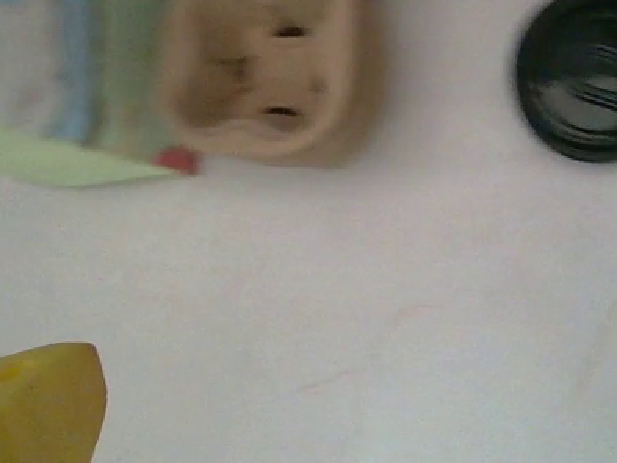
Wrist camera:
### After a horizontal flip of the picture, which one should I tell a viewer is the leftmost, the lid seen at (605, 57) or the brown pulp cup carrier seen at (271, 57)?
the lid

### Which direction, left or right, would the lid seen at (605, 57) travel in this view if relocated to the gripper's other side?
left

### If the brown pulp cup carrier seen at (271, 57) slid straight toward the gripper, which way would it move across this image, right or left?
right

